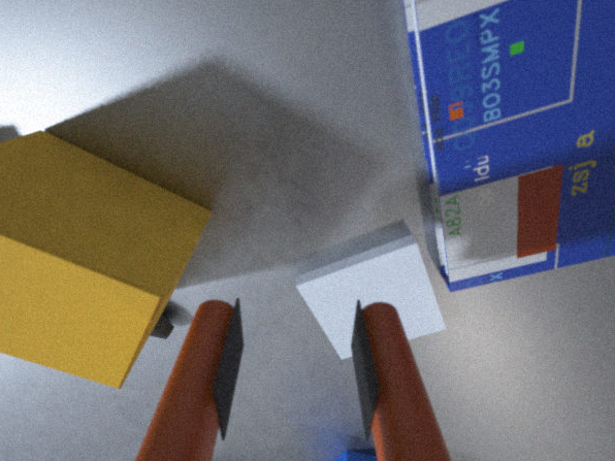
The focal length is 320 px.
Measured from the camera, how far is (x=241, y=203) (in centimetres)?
12.8

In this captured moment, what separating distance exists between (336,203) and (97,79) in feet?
0.304

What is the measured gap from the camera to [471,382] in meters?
0.185

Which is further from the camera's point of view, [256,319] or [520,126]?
[256,319]

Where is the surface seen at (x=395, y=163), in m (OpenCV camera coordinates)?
(0.033, -0.025, 0.119)

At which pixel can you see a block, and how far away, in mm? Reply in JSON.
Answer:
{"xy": [75, 256], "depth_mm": 82}

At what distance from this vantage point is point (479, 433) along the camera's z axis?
0.213 meters

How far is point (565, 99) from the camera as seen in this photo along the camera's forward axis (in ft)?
0.314

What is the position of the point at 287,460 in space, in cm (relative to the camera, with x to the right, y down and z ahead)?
(-1.4, 16.7, 23.3)

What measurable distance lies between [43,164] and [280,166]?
0.247 feet

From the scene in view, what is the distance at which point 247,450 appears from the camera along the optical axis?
226 mm

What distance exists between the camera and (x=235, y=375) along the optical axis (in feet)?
0.302

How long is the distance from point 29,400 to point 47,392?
0.017m

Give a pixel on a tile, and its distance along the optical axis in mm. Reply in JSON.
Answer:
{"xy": [368, 284], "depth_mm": 140}

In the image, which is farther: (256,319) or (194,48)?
(256,319)

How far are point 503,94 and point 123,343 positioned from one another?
13.6 centimetres

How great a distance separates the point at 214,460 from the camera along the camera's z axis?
0.766 feet

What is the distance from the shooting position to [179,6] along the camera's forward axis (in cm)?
9.5
